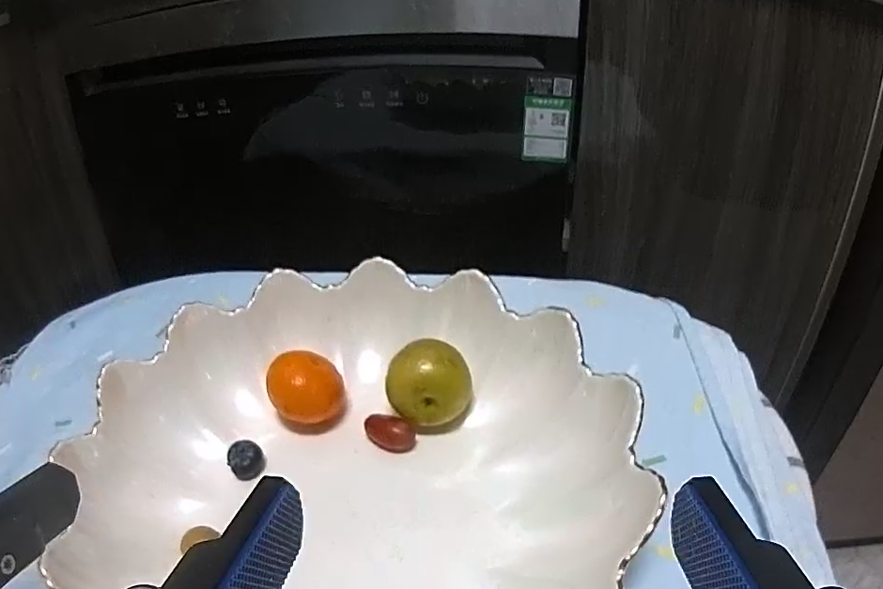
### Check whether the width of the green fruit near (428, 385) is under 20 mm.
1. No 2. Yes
1

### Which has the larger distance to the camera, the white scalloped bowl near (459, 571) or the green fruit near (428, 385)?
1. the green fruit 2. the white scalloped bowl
1

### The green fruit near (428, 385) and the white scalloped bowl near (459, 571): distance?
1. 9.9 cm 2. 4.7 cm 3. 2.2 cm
1

